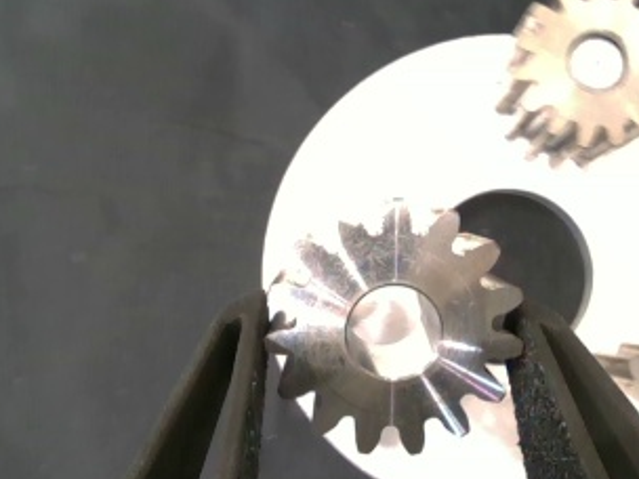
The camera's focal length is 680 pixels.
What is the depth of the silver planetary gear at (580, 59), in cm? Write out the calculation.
True span: about 4.0 cm
Opposite edges: (549, 7), (628, 139)
Span in the image = sqrt((628 - 549)^2 + (139 - 7)^2) = 154 px
Depth = focal length * true span / span in the image = 680 * 4.0 / 154 = 17.7 cm
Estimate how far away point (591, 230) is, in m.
0.201
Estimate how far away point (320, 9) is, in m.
0.202
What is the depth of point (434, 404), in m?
0.111
